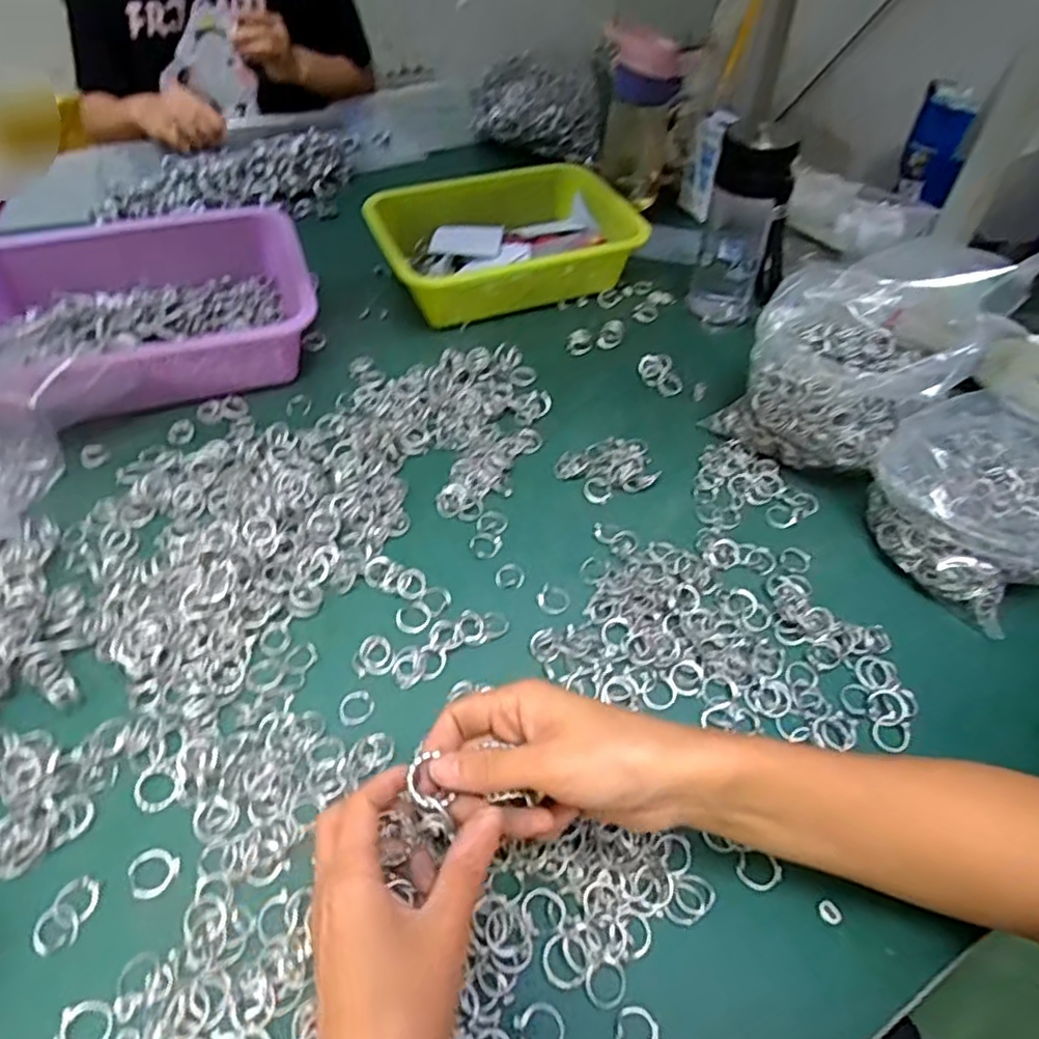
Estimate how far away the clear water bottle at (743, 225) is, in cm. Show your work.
Opposite edges: (768, 141), (726, 327)
True span ≈ 19.2 cm
Span in the image = √((768 - 726)² + (327 - 141)²) = 191 px
Focal length ≈ 690 px
Distance from the camera = focal length · true span / span in the image = 690 · 19.2 / 191 = 69.4 cm
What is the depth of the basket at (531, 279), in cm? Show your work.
Opposite edges: (389, 268), (649, 222)
True span ≈ 28.8 cm
Span in the image = √((649 - 389)² + (268 - 222)²) = 264 px
Distance from the camera = focal length · true span / span in the image = 690 · 28.8 / 264 = 75.3 cm
